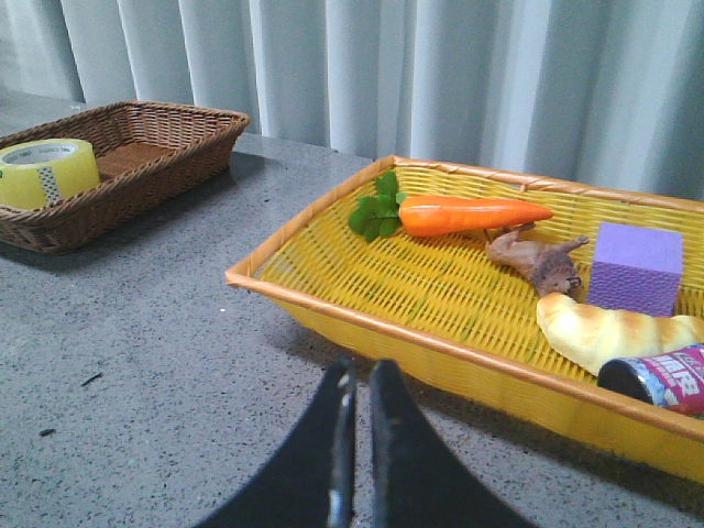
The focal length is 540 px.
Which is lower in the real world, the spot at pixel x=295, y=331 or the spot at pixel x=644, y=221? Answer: It's the spot at pixel x=295, y=331.
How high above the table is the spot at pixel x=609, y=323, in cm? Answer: Its height is 4.4 centimetres.
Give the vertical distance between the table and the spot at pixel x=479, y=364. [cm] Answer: Its height is 6.7 centimetres.
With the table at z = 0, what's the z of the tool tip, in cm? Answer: The drop is 18.5 centimetres.
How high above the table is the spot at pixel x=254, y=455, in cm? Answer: Its height is 0.0 centimetres.
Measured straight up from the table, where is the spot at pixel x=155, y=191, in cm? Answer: Its height is 3.0 centimetres.
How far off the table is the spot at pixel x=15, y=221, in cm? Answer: It's 5.9 centimetres up.
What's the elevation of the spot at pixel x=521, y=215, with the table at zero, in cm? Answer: Its height is 4.9 centimetres.
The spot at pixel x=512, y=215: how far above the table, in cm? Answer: It's 4.8 centimetres up.
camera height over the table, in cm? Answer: It's 27.2 centimetres up.
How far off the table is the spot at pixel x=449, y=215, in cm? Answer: It's 4.3 centimetres up.
